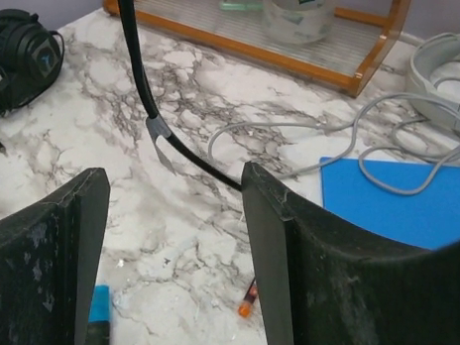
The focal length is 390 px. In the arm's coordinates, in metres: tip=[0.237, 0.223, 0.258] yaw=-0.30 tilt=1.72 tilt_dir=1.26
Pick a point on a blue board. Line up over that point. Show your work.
Blue board: at (453, 210)
Where the gripper would land: below the picture
Offset right in the picture ≈ 0.248 m
Offset up in the picture ≈ 0.128 m
Picture right, in the arm's axes = (cos(yaw), sin(yaw)) = (cos(-0.30), sin(-0.30)) = (0.955, -0.296)
Picture up, in the arm's axes = (-sin(yaw), cos(yaw)) = (0.296, 0.955)
Move = offset right * picture right + offset up * picture up = 0.248 * (0.955, -0.296) + 0.128 * (0.296, 0.955) = (0.275, 0.049) m
New position = tip + move = (0.237, 0.223) + (0.275, 0.049) = (0.512, 0.272) m
Length of the move = sqrt(0.275^2 + 0.049^2) = 0.279 m
Lined up before moving (within 0.02 m)? 0.279 >= 0.02, so no
